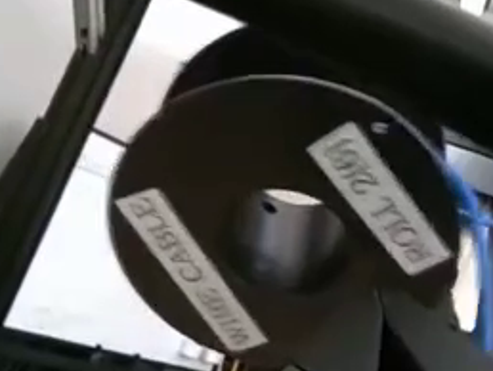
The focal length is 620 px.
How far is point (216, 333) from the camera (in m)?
0.135
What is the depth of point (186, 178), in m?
0.118
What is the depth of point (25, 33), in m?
2.828
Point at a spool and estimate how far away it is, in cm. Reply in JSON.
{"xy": [253, 249], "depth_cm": 12.9}
